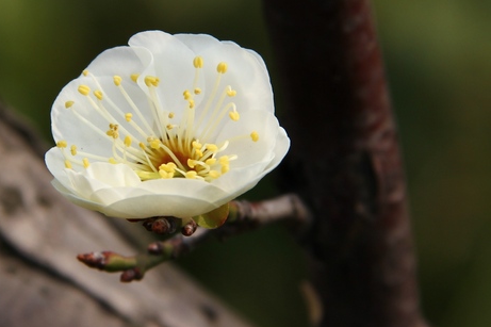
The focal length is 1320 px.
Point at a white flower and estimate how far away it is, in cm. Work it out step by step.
Location: (166, 127)
Endpoints: (45, 159), (273, 101)
Size in the image = √((273 - 45)² + (159 - 101)²) = 235 px
Real size ≈ 2.4 cm
Distance = focal length · real size / size in the image = 1320 · 2.4 / 235 = 13.5 cm
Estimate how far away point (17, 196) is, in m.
0.179
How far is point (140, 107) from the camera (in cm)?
14.1
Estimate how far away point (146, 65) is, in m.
0.134
